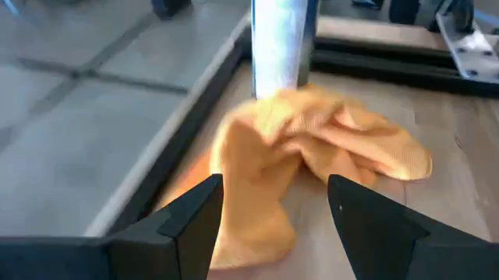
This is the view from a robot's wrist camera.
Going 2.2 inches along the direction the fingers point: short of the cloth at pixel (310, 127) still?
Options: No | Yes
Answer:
Yes
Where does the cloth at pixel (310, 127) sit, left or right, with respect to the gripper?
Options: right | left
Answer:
right
